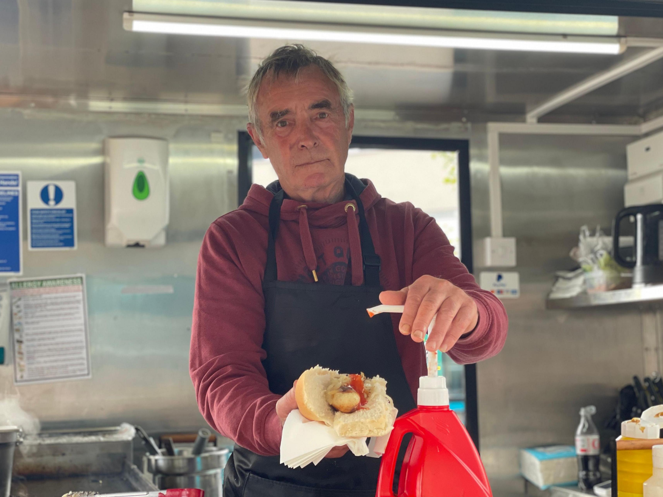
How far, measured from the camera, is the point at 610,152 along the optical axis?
381 centimetres

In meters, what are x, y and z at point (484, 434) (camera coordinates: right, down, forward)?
(0.74, 0.91, 3.57)

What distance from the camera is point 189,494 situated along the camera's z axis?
4.91 ft

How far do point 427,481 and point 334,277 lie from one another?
68 cm

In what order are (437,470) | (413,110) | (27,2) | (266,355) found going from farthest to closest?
(413,110) > (27,2) > (266,355) > (437,470)

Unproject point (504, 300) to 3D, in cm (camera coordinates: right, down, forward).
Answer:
(86, 26, 363)

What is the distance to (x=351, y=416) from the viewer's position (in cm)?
111

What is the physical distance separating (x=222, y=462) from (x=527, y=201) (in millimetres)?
1977

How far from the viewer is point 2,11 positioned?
92.7 inches

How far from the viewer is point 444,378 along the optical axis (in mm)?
1096

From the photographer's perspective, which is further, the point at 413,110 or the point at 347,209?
the point at 413,110

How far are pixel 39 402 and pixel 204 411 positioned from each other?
209cm

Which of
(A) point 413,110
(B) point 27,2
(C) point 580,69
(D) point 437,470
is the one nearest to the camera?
(D) point 437,470

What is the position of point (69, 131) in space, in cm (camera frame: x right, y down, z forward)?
(-120, -54, 333)

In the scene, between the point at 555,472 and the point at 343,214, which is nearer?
the point at 343,214

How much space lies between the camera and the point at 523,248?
12.1 ft

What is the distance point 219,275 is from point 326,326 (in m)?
0.26

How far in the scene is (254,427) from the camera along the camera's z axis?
1.24 meters

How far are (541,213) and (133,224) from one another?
2.01 metres

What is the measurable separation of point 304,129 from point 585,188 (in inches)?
98.4

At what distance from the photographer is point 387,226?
1.76 meters

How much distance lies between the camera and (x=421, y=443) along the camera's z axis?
1.11 metres

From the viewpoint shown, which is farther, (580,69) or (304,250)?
(580,69)
